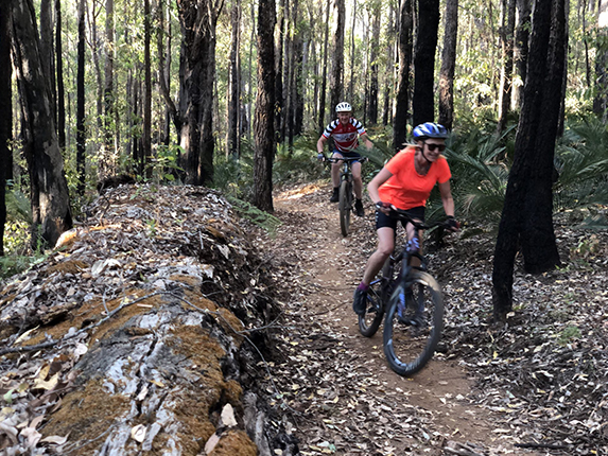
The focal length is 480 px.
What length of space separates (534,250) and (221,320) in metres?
4.22

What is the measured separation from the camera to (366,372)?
14.9 ft

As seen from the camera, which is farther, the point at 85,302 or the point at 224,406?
the point at 85,302

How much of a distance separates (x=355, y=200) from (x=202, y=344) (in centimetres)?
712

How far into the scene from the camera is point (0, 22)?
869cm

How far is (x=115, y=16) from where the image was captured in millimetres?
23334

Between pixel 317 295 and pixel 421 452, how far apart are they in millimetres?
3520

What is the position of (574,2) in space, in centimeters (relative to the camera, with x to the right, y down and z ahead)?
(2827, -2356, 5012)

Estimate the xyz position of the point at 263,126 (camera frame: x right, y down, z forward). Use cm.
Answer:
(-88, -220, 1048)

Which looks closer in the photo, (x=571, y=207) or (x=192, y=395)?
(x=192, y=395)

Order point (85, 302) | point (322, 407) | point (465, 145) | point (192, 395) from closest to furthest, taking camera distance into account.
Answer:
point (192, 395)
point (85, 302)
point (322, 407)
point (465, 145)

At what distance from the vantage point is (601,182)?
23.5ft

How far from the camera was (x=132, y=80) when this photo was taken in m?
33.5

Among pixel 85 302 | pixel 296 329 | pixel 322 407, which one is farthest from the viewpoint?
pixel 296 329

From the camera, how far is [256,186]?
431 inches

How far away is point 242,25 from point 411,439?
40.3 meters

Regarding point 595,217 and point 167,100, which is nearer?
point 595,217

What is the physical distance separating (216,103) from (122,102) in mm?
16174

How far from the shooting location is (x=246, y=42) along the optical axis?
1917 inches

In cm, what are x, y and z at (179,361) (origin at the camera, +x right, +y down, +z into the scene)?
(-64, 68, 248)

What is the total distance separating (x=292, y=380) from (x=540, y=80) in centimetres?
380

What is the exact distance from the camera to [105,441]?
1.92 m

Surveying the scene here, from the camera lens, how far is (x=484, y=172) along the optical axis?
6.76 metres
